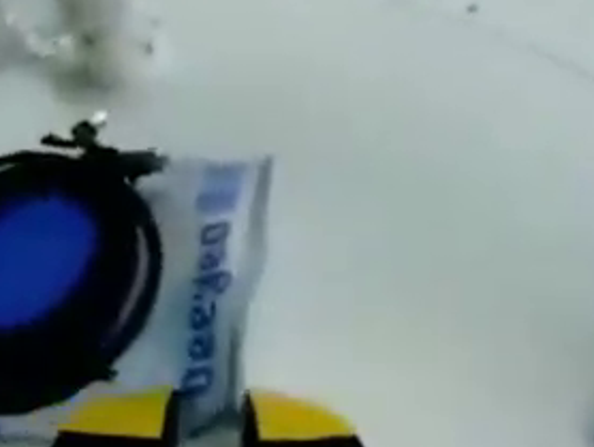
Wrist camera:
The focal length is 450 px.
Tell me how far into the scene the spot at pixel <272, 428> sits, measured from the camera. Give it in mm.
89 millimetres
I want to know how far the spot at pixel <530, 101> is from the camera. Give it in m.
0.219 metres
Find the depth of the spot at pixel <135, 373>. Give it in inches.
5.0 inches
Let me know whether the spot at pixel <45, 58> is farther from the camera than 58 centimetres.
Nope
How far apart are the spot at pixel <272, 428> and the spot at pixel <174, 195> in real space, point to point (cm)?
10.0 centimetres
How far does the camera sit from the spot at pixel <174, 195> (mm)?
163 millimetres
